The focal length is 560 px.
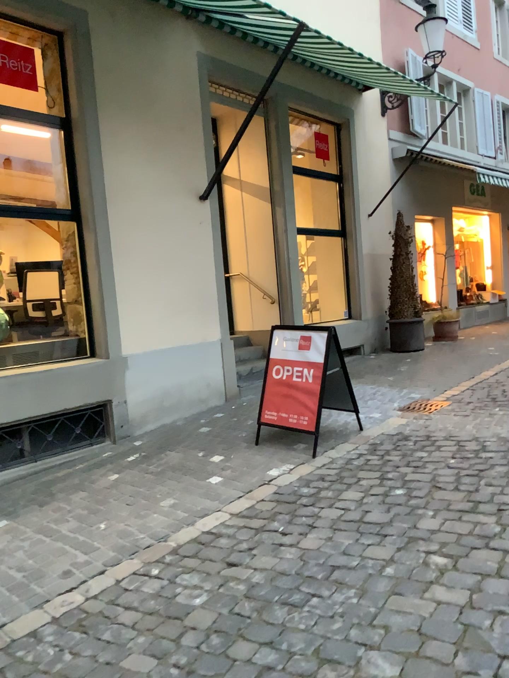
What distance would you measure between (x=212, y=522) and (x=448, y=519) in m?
1.37

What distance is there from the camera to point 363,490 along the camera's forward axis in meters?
3.60

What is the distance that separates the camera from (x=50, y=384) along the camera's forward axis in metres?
4.82

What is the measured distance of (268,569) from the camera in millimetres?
2754

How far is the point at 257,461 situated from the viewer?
4.45 m

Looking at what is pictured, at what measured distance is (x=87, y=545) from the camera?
3287mm

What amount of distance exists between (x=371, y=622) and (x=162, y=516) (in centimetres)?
174

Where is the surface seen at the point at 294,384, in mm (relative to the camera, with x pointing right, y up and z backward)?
(342, -439, -4688)

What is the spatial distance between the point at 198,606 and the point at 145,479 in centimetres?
181

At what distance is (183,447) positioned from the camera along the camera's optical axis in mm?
4855

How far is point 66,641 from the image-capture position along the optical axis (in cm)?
242

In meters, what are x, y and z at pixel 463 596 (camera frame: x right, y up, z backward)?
(0.85, -1.07, -2.28)

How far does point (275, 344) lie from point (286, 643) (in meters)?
2.91

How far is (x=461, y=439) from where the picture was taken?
430 cm

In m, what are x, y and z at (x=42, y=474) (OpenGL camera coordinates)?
(-1.69, -1.14, -4.49)

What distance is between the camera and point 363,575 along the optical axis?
2568 millimetres
